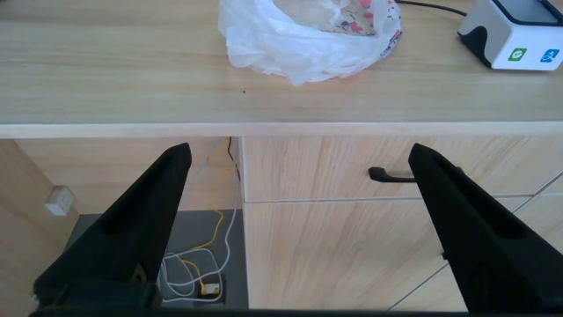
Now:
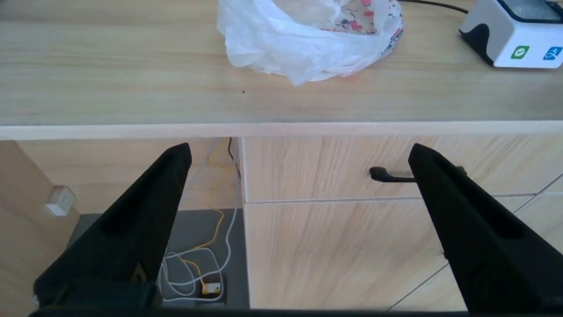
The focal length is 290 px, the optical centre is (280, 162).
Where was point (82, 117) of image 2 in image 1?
[84, 116]
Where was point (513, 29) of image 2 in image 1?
[510, 31]
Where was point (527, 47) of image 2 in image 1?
[524, 50]
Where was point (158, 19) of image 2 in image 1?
[160, 20]
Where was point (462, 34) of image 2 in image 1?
[460, 37]
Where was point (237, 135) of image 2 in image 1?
[237, 134]
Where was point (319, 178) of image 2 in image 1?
[319, 178]
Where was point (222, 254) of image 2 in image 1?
[221, 254]
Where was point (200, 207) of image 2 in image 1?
[199, 207]
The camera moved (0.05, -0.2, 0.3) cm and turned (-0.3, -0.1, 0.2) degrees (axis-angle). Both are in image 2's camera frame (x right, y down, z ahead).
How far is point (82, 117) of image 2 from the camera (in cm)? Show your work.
Match in image 1: (84, 116)
Lens distortion: small
Corrected for the turn = (84, 116) rotated by (0.3, 0.1, -0.2) degrees = (84, 115)
Disparity in x = 84 - 82 = 2 px, too small to triangulate
Estimated depth ≈ 28.2 cm
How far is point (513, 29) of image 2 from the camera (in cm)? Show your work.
Match in image 1: (510, 31)
Lens distortion: small
Corrected for the turn = (510, 31) rotated by (0.3, 0.1, -0.2) degrees = (511, 28)
Disparity in x = 511 - 513 = -2 px, too small to triangulate
Estimated depth ≈ 36.5 cm
